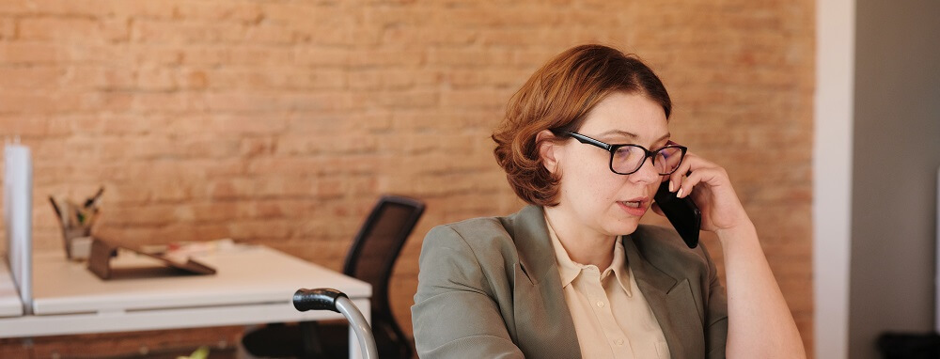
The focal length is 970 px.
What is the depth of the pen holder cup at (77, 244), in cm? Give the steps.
Endpoints: (77, 227), (77, 261)
Real size ≈ 11.1 cm
Size in the image = 261 - 227 = 34 px
Distance from the camera = focal length · real size / size in the image = 970 · 11.1 / 34 = 316.7 cm
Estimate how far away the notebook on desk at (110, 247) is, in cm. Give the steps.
Endpoints: (89, 245), (215, 273)
Real size ≈ 37.4 cm
Size in the image = √((215 - 89)² + (273 - 245)²) = 129 px
Distance from the camera = focal length · real size / size in the image = 970 · 37.4 / 129 = 281.2 cm
